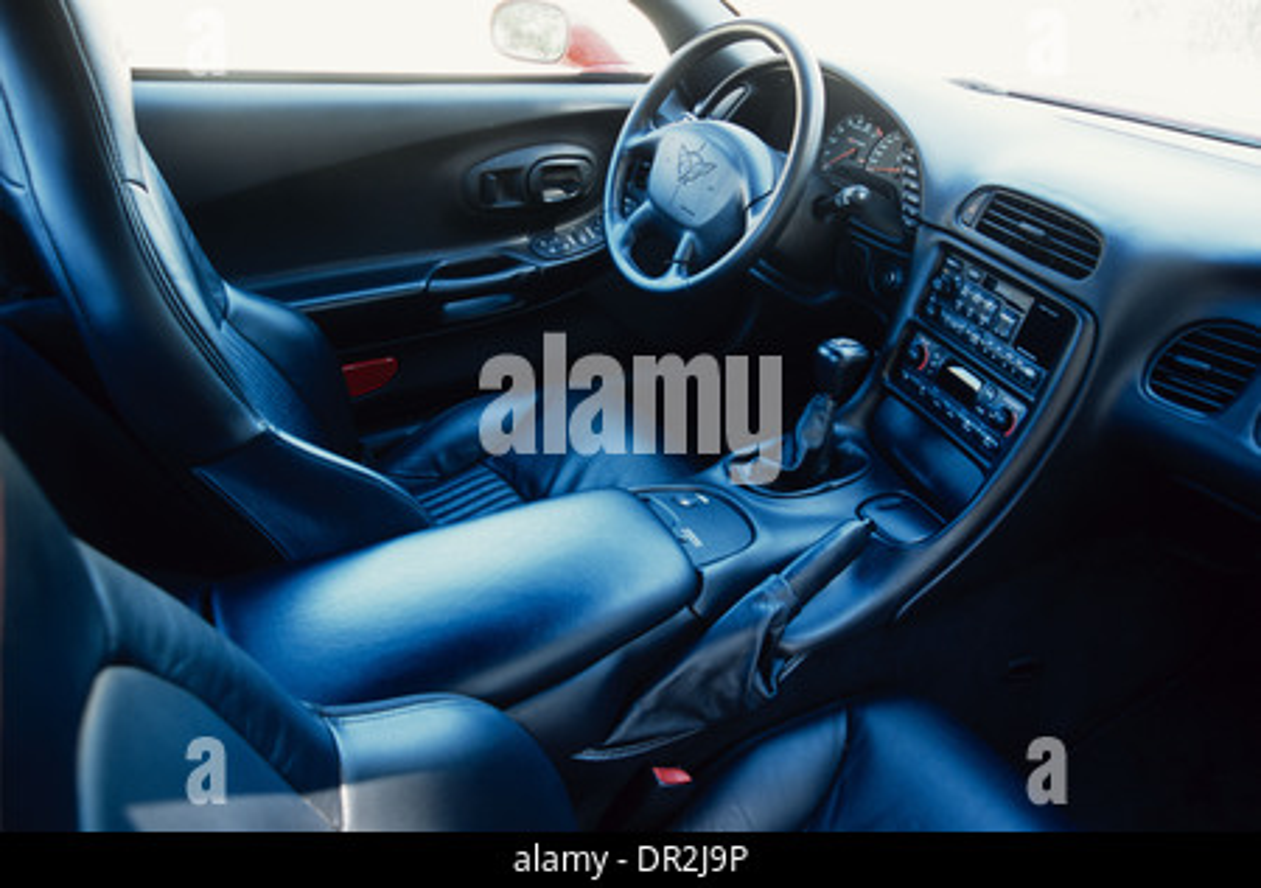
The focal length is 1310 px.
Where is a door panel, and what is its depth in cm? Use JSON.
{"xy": [399, 214], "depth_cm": 189.0}
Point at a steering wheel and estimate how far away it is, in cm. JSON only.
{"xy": [707, 172], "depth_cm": 155.8}
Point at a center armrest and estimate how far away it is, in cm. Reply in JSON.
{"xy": [469, 603], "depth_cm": 110.3}
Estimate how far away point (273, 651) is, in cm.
105.4
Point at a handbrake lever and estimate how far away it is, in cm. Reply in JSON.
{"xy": [732, 654], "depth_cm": 120.5}
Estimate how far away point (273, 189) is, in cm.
177.0
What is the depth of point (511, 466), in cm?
163.9
